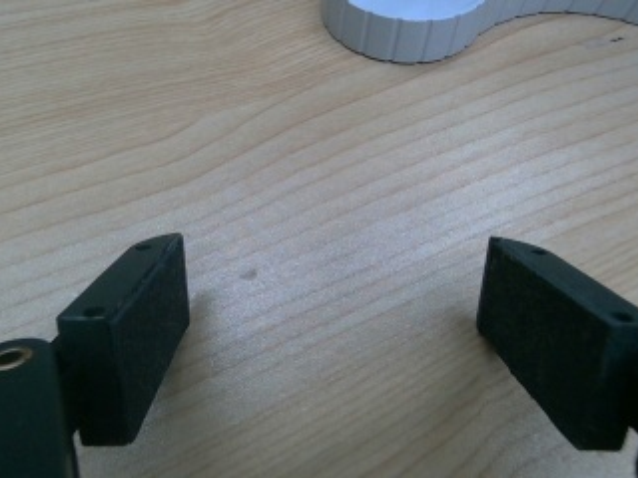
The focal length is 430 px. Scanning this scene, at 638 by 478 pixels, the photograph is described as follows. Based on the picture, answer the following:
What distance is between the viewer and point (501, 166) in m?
0.156

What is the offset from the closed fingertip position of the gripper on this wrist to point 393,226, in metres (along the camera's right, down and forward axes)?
(0.020, -0.012, 0.023)

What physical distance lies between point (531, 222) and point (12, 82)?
19.4 cm

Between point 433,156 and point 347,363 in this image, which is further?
point 433,156

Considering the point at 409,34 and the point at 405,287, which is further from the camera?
the point at 409,34

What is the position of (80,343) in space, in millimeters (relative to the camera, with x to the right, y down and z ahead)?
(-36, 16, 63)

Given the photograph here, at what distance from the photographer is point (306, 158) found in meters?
0.149

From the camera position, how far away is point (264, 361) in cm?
10.7

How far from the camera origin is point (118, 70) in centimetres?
16.6

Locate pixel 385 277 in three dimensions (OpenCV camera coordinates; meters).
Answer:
(0.019, 0.011, 0.125)

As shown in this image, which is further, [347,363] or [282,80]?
[282,80]

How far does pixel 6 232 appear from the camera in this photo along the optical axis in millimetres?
120

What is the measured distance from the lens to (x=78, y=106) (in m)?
0.153

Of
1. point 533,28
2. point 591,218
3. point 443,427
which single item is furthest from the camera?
point 533,28

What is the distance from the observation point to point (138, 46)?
17.5cm

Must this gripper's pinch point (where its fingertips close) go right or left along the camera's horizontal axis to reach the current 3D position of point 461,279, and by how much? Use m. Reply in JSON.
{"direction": "right", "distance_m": 0.038}

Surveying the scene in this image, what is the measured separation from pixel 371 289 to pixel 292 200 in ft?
0.128

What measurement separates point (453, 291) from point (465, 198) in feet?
0.122

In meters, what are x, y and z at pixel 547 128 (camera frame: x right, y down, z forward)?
(0.086, -0.042, 0.168)

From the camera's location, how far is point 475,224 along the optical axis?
5.55 inches

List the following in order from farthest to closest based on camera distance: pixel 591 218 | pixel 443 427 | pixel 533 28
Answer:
pixel 533 28 → pixel 591 218 → pixel 443 427

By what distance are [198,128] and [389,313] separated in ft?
0.306

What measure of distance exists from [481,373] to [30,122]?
0.164 m

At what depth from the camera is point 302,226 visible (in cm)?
13.2

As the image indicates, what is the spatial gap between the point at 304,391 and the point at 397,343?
0.028 metres

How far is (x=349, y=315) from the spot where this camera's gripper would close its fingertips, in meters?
0.014

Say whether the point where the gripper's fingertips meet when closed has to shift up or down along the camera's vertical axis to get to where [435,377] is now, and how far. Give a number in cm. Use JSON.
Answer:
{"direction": "down", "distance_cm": 2.7}
